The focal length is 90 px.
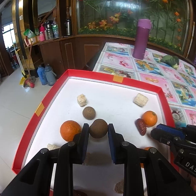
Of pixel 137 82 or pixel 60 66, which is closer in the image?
pixel 137 82

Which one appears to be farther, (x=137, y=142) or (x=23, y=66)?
(x=23, y=66)

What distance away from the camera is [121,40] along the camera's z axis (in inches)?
42.71

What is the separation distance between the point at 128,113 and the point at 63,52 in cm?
141.4

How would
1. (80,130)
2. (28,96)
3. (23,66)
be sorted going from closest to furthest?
1. (80,130)
2. (28,96)
3. (23,66)

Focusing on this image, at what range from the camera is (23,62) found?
4.668 ft

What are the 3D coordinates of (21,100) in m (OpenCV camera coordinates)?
(-1.381, 0.034, 1.246)

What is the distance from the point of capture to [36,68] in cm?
161.2

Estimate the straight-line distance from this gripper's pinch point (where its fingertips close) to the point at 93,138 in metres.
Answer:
0.029

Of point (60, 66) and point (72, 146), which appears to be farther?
point (60, 66)

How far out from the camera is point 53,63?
1.374 metres

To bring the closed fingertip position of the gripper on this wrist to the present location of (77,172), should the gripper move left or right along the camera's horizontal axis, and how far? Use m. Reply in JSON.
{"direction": "left", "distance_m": 0.030}

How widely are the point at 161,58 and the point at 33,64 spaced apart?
2072mm

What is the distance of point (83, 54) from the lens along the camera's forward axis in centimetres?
134.4

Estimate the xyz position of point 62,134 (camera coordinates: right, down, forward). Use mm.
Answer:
(-51, 51, 118)

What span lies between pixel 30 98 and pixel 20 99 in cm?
24.1

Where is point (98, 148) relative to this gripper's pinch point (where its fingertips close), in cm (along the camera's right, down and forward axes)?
(0.0, 3.8, 0.1)

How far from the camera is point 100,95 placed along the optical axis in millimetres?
210

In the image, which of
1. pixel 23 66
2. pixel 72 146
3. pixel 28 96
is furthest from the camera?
pixel 23 66

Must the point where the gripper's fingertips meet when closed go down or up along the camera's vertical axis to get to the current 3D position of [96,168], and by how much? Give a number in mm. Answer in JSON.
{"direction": "down", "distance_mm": 63}

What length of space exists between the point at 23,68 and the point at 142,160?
240.0cm

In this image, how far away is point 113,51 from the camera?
0.458m

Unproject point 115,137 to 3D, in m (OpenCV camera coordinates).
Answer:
(0.018, 0.040, 0.089)

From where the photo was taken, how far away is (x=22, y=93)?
1389 mm

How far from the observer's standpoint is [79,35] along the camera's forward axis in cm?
114.3

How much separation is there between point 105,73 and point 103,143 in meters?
0.161

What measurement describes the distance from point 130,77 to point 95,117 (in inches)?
7.72
